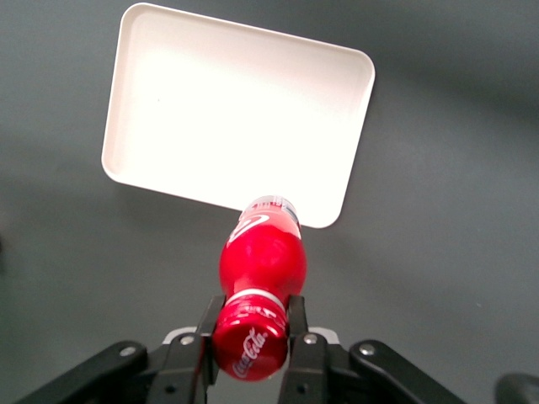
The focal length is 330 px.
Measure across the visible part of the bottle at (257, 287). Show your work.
Physical span: about 4.0 cm
Endpoints: (221, 284), (299, 292)
Span in pixels = sqrt((299 - 221)^2 + (292 - 284)^2) = 78 px
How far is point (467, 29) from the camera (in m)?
0.47
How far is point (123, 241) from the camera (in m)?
0.53
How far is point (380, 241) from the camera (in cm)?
51.7
